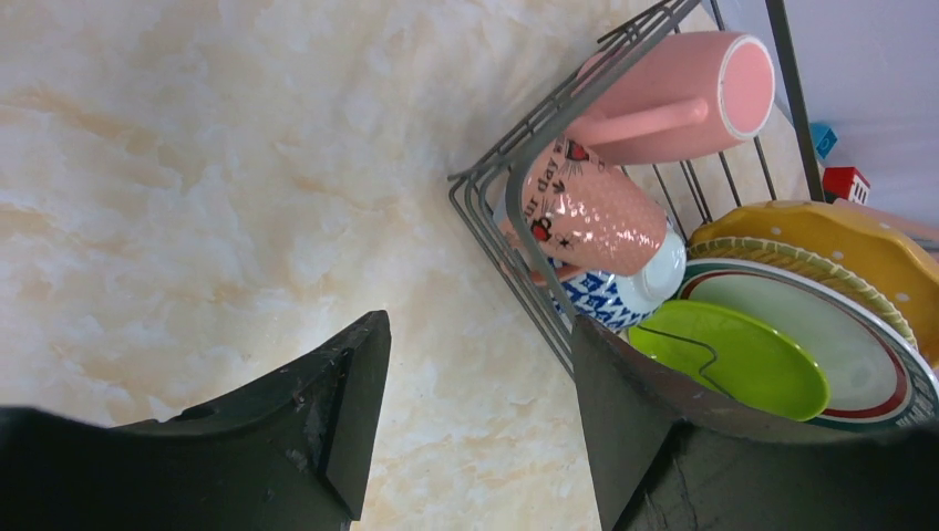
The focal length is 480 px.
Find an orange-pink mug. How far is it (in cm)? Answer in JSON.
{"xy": [685, 105], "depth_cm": 26.5}
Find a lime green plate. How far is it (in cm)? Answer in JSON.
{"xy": [764, 370], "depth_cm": 35.3}
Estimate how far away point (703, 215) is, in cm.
48.3
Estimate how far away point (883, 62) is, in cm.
47.1
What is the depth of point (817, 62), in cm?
49.9
